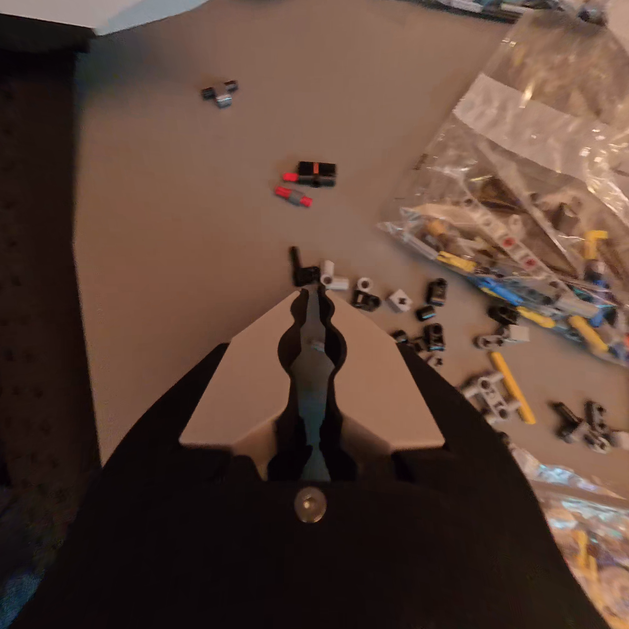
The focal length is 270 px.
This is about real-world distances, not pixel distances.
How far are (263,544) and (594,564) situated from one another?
17.6 cm

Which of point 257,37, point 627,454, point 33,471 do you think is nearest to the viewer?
point 627,454

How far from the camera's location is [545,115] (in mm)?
180

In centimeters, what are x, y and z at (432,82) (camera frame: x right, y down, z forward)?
(8.5, -16.7, 19.7)

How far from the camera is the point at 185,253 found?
159 mm

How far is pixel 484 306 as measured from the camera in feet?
0.519

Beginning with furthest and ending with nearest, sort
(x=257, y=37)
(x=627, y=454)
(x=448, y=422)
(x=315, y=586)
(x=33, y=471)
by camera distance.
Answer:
(x=257, y=37) > (x=33, y=471) > (x=627, y=454) > (x=448, y=422) > (x=315, y=586)

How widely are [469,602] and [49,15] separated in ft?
0.833

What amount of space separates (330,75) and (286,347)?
0.208 m

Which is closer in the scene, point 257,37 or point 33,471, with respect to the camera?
point 33,471

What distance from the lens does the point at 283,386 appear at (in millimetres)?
78

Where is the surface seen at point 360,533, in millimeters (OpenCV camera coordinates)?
(8, 37, 45)

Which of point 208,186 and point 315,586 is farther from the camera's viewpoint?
point 208,186

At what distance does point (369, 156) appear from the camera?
0.180m

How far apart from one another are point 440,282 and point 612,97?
0.191 m

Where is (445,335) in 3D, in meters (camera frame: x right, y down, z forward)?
(0.074, 0.012, 0.153)

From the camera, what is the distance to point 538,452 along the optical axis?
0.460 ft

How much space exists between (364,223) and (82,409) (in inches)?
7.78

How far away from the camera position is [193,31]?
199 mm

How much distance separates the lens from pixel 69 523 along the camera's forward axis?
0.164 meters

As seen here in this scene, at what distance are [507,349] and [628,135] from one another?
15.9cm

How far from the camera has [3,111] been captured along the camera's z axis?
161mm

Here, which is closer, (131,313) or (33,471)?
(131,313)
